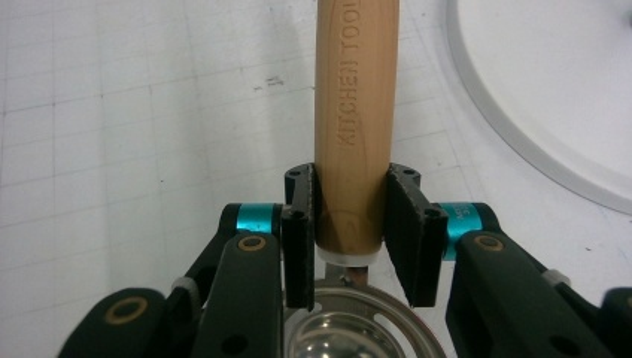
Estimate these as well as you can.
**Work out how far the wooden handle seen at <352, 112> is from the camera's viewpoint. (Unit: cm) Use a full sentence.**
The z-distance from the camera to the wooden handle seen at <352, 112> is 8.5 centimetres.

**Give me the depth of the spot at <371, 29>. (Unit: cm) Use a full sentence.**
The camera sees the spot at <371, 29> at a depth of 8.4 centimetres.

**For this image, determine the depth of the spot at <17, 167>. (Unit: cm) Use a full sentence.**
The camera is separated from the spot at <17, 167> by 15.3 centimetres.

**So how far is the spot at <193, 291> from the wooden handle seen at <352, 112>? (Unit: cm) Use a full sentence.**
The spot at <193, 291> and the wooden handle seen at <352, 112> sit about 5.6 centimetres from each other.

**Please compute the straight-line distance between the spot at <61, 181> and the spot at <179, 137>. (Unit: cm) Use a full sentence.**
The spot at <179, 137> lies at a distance from the spot at <61, 181> of about 5.7 centimetres.

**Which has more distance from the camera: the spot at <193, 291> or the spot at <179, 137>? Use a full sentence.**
Of the spot at <179, 137> and the spot at <193, 291>, the one with the larger depth is the spot at <179, 137>.

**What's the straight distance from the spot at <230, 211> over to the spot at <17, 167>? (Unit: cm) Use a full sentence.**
Measured point to point, the spot at <230, 211> and the spot at <17, 167> are 14.1 centimetres apart.

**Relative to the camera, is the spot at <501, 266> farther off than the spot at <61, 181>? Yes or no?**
No

